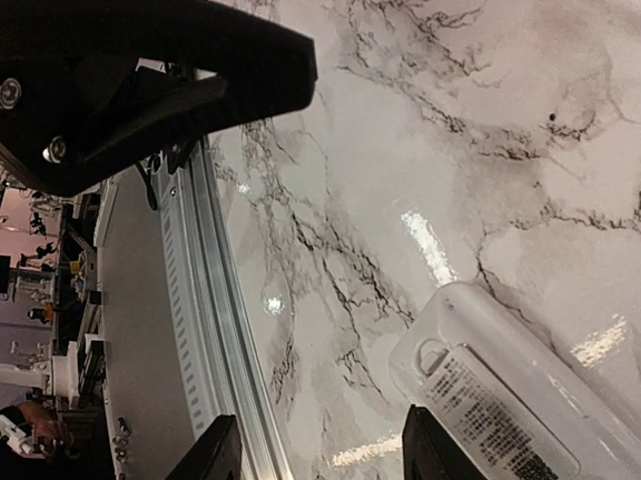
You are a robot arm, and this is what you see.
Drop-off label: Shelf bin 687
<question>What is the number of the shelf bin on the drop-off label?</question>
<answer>The shelf bin number is 687.</answer>
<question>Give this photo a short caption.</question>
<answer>A close view of a marble-patterned work surface from a robot gripper's camera.</answer>
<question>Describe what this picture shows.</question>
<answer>A white handheld device with a printed label lies on a marble-patterned tabletop with a metal rail along its edge, black gripper parts intrude into the frame, and a cluttered room is visible in the background.</answer>
<question>How far away from the viewer does the point at [552, 202] sit? Give it in cm.</question>
<answer>about 11.6 centimeters</answer>
<question>Distance of the aluminium rail near [200, 308] from the lens? Give it in cm.</question>
<answer>about 30.5 centimeters</answer>
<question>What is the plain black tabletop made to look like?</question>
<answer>The tabletop isn't plain black; it is white with dark marble-like veins.</answer>
<question>What's the as-the-crow-flies distance from the point at [193, 416] to the aluminium rail near [200, 308]? Give it in cm.</question>
<answer>about 9.6 centimeters</answer>
<question>camera to the remote control near [512, 411] distance pls
Give it in cm.</question>
<answer>about 9.6 centimeters</answer>
